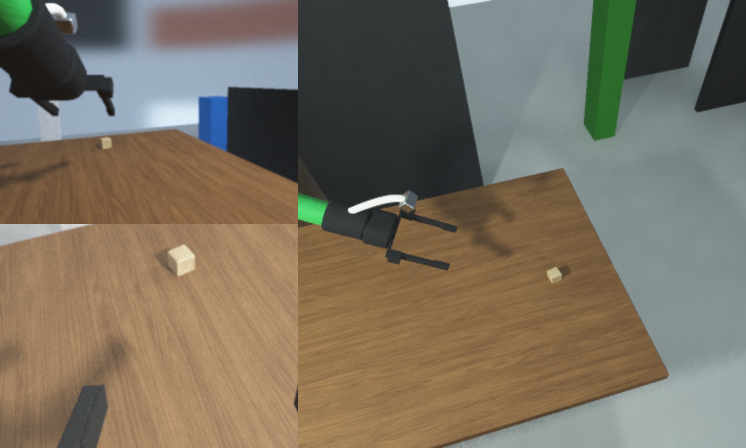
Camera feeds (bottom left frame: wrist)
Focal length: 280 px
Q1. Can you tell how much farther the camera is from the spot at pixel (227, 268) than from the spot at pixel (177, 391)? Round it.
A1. 3 inches

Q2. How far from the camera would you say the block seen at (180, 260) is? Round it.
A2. 13 inches

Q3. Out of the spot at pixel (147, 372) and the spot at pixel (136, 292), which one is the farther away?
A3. The spot at pixel (136, 292)

